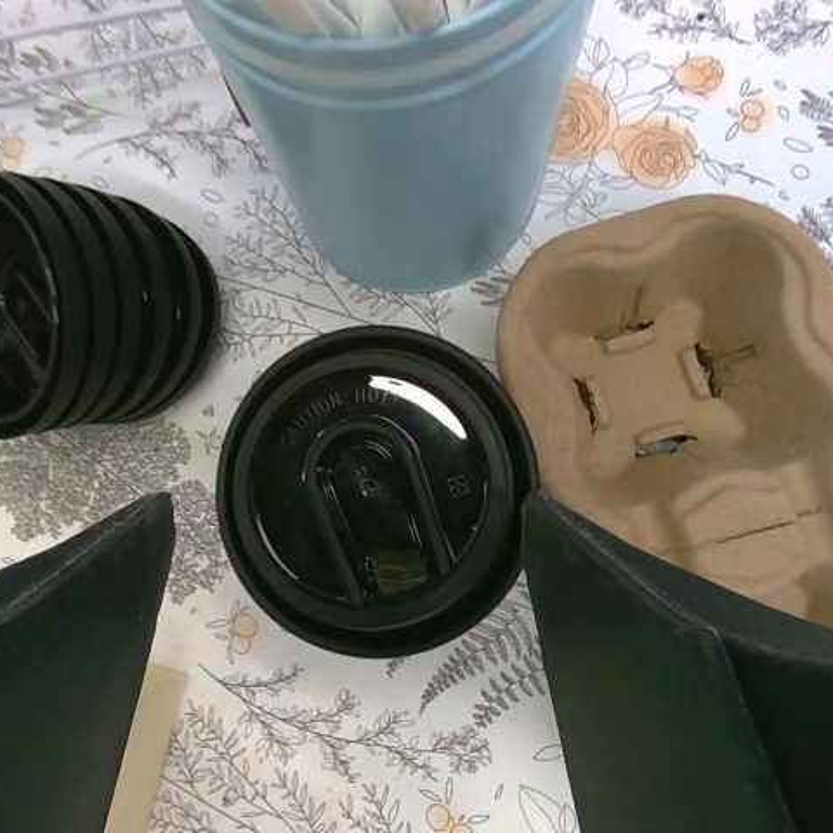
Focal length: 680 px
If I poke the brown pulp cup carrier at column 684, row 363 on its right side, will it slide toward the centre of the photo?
yes

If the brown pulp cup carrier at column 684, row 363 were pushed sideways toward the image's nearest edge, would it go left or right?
right

